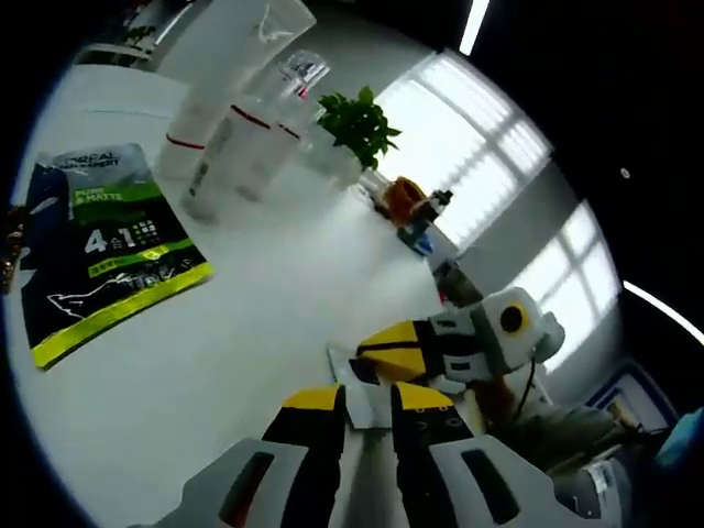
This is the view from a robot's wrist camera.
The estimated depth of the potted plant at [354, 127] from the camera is 73.5 cm.
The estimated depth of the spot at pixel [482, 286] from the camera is 221.7 cm.
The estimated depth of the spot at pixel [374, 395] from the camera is 14.2 cm.
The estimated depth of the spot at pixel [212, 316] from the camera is 10.0 cm.
